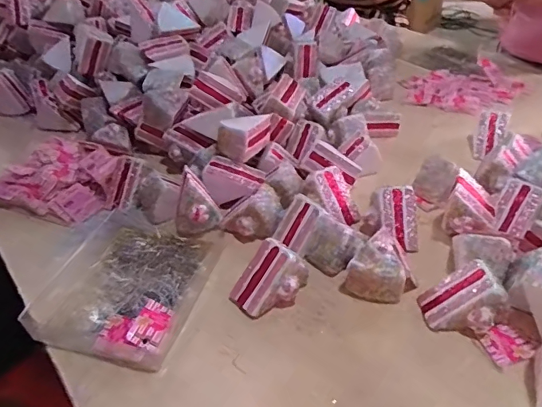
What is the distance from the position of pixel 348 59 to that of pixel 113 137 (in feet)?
1.760

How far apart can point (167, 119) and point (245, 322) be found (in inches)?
15.62

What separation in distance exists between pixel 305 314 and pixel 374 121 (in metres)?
0.430

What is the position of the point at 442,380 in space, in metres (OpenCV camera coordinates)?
(0.179, 0.185, 0.476)

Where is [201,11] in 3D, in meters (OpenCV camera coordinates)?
(-0.163, -0.449, 1.069)

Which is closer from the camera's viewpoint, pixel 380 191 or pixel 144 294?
pixel 144 294

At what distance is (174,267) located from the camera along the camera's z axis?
23.52 inches

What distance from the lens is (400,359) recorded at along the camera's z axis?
1.641 feet

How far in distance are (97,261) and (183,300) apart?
14.6 centimetres

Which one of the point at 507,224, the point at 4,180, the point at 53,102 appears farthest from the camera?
the point at 53,102

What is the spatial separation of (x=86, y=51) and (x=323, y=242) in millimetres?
635

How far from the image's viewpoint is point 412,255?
615 mm

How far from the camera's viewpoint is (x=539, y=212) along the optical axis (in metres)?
0.620

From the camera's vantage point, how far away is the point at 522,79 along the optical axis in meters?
1.050

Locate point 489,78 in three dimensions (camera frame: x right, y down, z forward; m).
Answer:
(0.496, -0.283, 1.037)

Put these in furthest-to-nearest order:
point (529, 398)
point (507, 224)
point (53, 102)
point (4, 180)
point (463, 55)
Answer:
point (463, 55) > point (53, 102) > point (4, 180) > point (507, 224) > point (529, 398)

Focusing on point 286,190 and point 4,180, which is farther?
point 4,180

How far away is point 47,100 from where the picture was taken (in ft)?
3.033

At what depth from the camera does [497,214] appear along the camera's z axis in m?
0.642

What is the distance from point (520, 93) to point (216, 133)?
69.5cm

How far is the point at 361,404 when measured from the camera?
467 millimetres

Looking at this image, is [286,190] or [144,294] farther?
[286,190]

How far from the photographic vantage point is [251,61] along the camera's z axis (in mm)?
907
